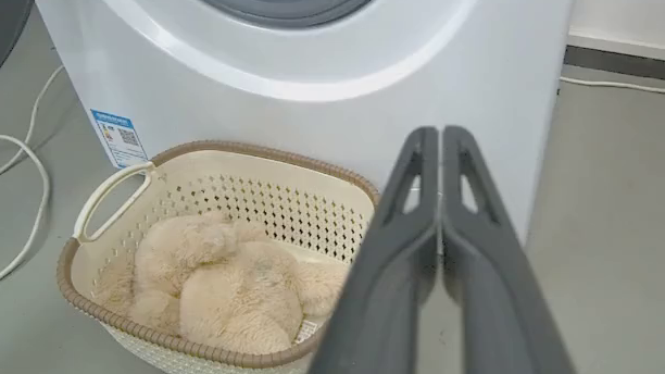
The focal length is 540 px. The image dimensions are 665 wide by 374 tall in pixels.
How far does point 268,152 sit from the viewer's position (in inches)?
25.99

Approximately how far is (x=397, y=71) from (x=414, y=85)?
0.023m

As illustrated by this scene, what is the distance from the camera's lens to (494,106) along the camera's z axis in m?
0.478

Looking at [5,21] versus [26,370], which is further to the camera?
[26,370]

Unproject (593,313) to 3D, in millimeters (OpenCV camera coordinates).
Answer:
(314, 155, 629)

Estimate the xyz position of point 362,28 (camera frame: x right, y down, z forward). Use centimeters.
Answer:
(2.8, -15.3, 50.6)

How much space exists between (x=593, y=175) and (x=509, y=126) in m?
0.378

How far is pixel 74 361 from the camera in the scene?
0.681m

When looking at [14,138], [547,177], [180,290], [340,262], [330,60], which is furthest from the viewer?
[14,138]

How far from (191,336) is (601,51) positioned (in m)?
0.828

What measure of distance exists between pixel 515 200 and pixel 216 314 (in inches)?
12.62

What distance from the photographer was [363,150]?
599 mm

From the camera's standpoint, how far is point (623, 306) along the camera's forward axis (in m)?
0.629

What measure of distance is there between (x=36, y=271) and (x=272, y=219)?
12.38 inches

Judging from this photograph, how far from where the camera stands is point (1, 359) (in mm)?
696

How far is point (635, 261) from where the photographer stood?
66.8cm

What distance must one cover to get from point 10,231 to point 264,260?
0.434 m

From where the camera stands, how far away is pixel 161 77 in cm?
66.1

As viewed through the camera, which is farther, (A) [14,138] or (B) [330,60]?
(A) [14,138]

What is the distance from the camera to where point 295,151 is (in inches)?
25.60

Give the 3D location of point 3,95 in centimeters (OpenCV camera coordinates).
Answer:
(-61.1, -17.7, 109.8)

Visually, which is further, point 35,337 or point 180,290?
point 35,337

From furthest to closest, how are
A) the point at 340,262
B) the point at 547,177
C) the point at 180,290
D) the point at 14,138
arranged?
the point at 14,138
the point at 547,177
the point at 340,262
the point at 180,290
